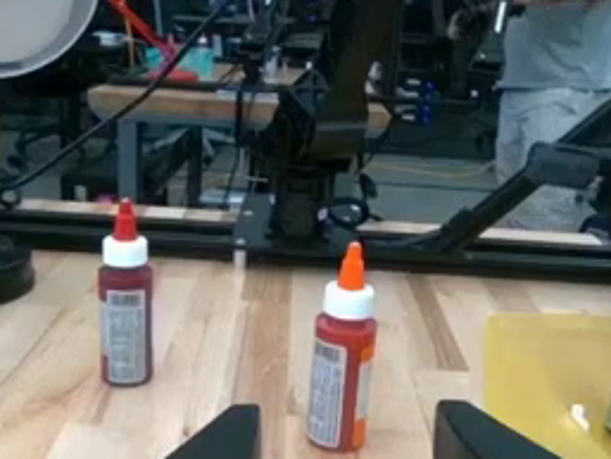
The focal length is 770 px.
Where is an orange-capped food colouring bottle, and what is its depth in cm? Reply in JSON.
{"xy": [343, 322], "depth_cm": 42.2}
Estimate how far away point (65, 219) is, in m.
0.80
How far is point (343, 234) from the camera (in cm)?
77.5
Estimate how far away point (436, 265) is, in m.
0.78
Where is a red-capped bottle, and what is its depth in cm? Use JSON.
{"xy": [127, 272], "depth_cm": 48.1}
